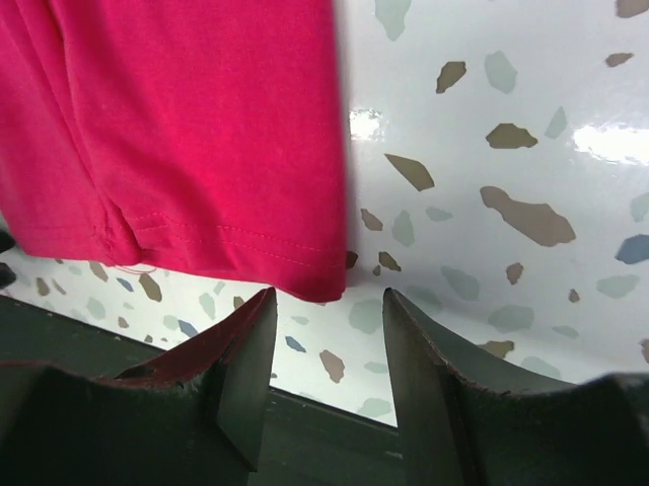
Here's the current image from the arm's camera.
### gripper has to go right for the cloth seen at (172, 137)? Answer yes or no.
no

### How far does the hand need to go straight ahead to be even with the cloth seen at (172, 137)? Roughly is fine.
The along-axis distance from the fingertips to the cloth seen at (172, 137) works out to 5 centimetres.

